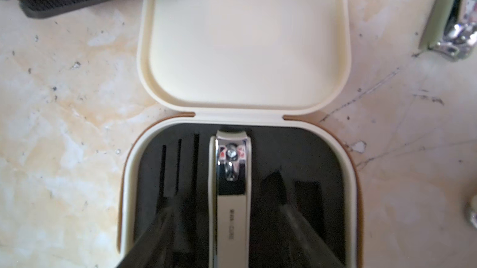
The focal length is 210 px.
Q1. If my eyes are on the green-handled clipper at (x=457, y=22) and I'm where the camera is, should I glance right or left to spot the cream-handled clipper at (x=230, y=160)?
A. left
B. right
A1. A

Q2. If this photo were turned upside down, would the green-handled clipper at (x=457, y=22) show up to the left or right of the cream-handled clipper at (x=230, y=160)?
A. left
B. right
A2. A

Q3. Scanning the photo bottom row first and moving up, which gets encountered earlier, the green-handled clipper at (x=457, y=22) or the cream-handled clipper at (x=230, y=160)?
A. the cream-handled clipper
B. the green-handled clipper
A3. A

